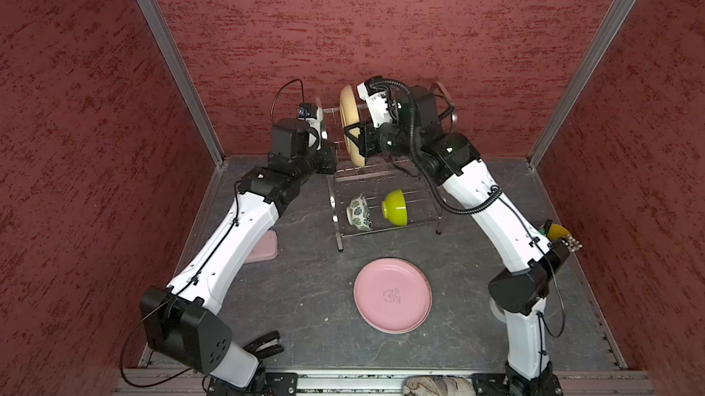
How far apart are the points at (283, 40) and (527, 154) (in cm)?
96.4
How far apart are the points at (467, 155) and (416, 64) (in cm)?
52.5
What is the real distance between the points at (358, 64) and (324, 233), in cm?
51.9
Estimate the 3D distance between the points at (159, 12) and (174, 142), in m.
0.345
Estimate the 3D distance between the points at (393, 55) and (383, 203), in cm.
42.6
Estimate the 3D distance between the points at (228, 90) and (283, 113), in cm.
18.2
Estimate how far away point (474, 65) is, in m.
0.973
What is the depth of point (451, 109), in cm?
57.7
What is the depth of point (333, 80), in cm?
100.7
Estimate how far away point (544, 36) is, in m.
0.911
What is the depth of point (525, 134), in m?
1.189
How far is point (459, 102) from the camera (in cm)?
105.8
